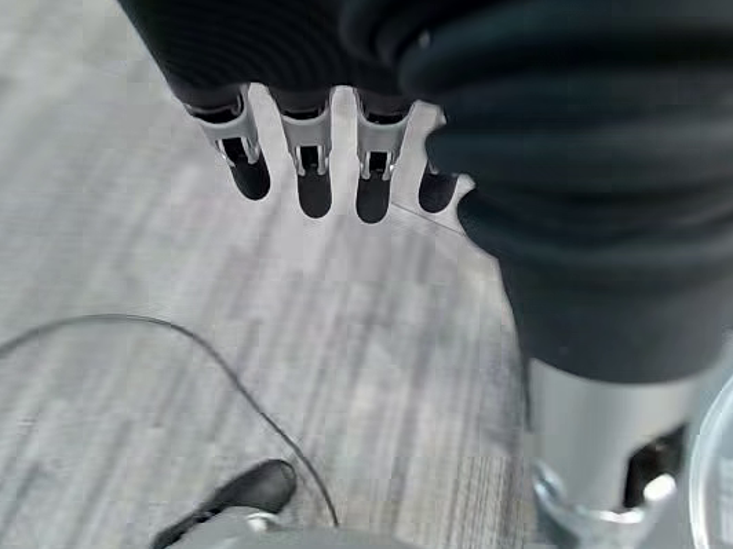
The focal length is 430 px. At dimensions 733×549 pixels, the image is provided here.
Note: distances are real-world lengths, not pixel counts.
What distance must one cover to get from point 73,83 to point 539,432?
0.718 metres

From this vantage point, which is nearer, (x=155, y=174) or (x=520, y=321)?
(x=520, y=321)

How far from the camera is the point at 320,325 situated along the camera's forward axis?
584 mm

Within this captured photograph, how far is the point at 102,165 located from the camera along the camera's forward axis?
0.553 meters

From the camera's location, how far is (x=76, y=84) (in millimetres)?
575

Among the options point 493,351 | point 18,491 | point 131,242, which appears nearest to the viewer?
point 18,491

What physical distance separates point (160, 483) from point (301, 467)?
0.157m

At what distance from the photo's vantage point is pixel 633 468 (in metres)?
0.063

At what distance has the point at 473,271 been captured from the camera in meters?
0.702

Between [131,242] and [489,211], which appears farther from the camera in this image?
[131,242]

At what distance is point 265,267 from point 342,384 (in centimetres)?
19.1

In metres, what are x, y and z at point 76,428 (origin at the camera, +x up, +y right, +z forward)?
(-0.169, -0.317, 0.458)

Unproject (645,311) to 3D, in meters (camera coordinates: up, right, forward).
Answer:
(-0.004, 0.032, 0.051)

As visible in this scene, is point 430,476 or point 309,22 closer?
point 309,22

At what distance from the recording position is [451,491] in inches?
22.29

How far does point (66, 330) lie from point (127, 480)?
18.3cm

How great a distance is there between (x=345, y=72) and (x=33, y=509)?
55.8 cm

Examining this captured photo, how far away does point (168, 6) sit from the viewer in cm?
6.7

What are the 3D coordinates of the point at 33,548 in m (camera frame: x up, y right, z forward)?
(-0.276, -0.335, 0.414)

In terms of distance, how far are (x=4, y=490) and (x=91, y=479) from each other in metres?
0.079

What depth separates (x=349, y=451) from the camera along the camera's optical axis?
54.1 cm

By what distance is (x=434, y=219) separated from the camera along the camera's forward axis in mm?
711

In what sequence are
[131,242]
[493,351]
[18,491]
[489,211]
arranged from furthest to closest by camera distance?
[493,351]
[131,242]
[18,491]
[489,211]
